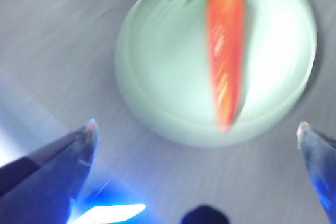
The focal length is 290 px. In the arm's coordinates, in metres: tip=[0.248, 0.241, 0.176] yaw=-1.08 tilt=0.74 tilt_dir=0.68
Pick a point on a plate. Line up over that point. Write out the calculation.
Plate: at (157, 82)
Going straight down, the gripper lands at: (227, 158)
Gap right in the image: about -0.073 m
Gap up in the image: about 0.079 m
Image right, in the arm's axes = (cos(yaw), sin(yaw)) = (cos(-1.08), sin(-1.08)) = (0.471, -0.882)
Image up, in the arm's axes = (-sin(yaw), cos(yaw)) = (0.882, 0.471)
Move = gap right * image right + gap up * image up = -0.073 * (0.471, -0.882) + 0.079 * (0.882, 0.471) = (0.035, 0.102) m
Goal = tip + move = (0.248, 0.241) + (0.035, 0.102) = (0.283, 0.343) m
Length of the move = sqrt(0.035^2 + 0.102^2) = 0.108 m
Already lined up (within 0.02 m)? 0.108 >= 0.02, so no
